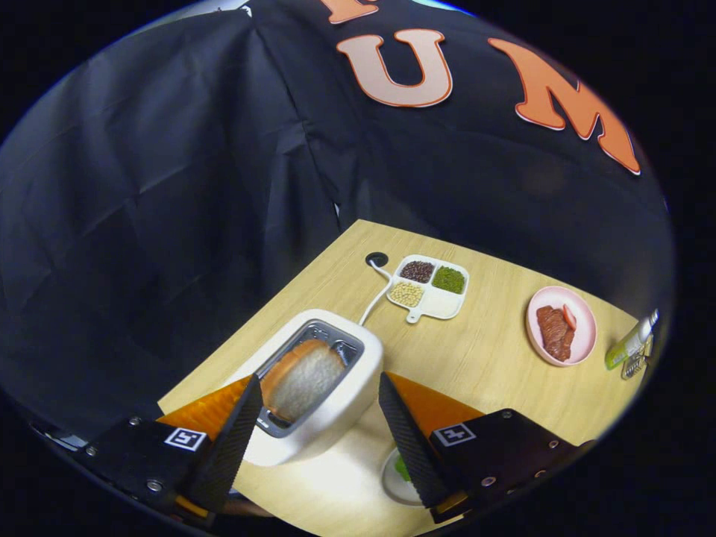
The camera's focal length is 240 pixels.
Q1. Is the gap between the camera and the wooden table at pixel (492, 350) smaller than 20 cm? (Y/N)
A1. N

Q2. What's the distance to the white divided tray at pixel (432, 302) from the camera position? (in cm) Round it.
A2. Estimated at 46 cm.

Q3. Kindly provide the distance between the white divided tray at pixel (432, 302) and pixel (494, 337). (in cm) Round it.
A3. ~15 cm

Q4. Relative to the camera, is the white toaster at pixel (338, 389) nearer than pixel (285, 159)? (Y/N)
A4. Y

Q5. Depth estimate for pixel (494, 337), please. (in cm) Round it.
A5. It's roughly 39 cm from the lens.

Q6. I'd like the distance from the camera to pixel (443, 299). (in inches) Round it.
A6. Depth: 18 in.

